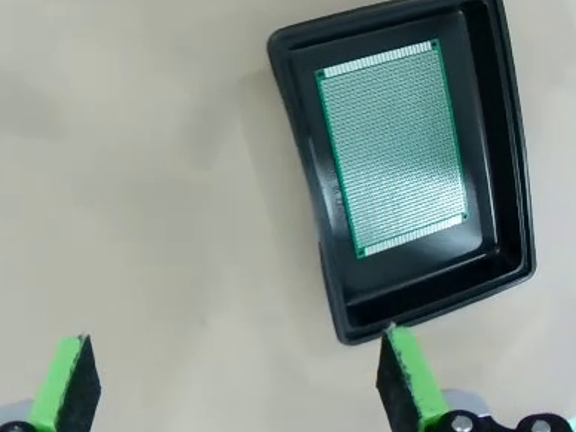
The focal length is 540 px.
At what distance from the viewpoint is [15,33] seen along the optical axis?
0.837ft

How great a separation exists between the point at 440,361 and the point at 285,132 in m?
0.207

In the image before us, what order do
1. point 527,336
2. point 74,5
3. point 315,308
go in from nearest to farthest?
point 74,5 → point 315,308 → point 527,336

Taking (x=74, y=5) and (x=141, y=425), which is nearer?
(x=74, y=5)

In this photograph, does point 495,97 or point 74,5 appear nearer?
point 74,5

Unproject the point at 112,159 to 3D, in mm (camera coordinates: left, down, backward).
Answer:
(98, -31, -288)

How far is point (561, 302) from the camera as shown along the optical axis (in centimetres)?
39.0

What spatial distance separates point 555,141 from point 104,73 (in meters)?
0.300

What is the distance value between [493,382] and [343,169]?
0.226 m

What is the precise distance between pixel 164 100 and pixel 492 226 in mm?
228

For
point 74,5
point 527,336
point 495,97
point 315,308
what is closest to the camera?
point 74,5

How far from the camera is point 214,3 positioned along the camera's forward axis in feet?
0.898

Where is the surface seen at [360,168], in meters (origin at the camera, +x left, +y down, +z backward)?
(-0.043, -0.028, -0.318)

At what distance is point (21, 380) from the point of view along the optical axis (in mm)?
318

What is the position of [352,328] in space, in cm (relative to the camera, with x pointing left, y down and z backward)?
(-4.0, 6.9, -32.4)

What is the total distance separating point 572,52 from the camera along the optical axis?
32.8cm

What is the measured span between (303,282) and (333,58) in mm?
138

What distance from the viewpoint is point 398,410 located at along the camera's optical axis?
4.75 inches

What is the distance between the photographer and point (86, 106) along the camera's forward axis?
0.906ft

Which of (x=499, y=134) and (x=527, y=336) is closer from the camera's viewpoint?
(x=499, y=134)

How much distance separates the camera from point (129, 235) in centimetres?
30.3

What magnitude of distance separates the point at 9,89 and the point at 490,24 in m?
0.277

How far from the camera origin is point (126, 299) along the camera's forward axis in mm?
315
